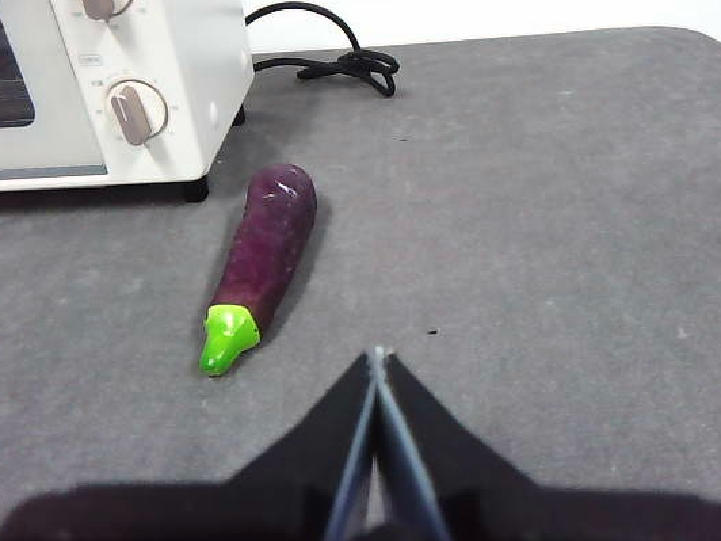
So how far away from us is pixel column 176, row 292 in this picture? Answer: 35.9 centimeters
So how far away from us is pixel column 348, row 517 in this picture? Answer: 9.1 centimeters
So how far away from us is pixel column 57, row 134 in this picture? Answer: 39.7 centimeters
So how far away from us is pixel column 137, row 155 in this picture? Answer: 40.0 centimeters
